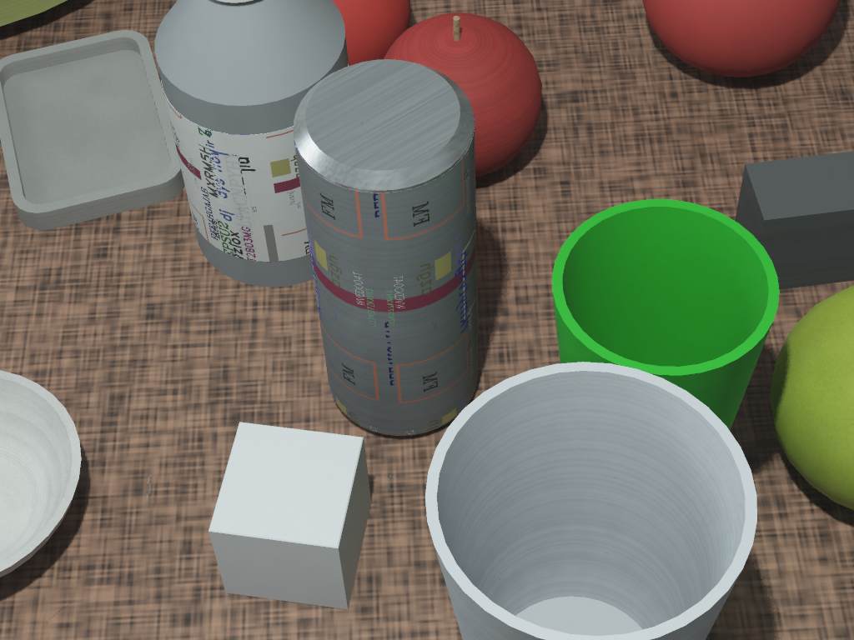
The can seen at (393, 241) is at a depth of 473 mm.
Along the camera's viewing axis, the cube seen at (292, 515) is 496 mm out.
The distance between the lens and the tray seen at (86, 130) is 651 mm.
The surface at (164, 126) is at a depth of 641 mm.
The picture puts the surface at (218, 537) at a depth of 496 mm.
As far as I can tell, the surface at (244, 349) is 585 mm from the camera.
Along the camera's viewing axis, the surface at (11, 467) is 553 mm out.
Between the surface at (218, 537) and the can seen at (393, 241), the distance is 108 mm.
